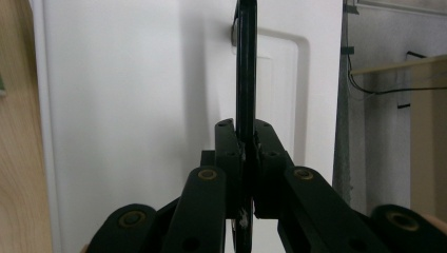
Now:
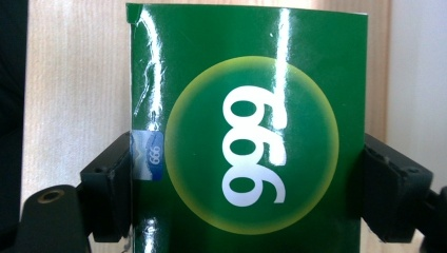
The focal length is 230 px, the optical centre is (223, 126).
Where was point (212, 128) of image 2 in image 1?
out of view
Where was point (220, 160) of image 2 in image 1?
out of view
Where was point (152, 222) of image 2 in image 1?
out of view
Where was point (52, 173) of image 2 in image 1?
out of view
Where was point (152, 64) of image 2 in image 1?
out of view
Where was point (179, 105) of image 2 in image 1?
out of view
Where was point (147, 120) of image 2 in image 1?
out of view
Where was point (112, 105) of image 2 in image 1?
out of view
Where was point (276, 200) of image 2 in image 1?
out of view
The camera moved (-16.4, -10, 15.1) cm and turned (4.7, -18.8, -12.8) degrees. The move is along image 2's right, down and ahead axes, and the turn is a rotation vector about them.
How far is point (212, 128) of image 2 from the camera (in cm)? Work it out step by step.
In image 1: out of view, so can't triangulate
Depth by eye ≈ 7.6 cm
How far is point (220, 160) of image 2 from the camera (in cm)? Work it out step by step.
In image 1: out of view, so can't triangulate
Depth by eye ≈ 7.7 cm
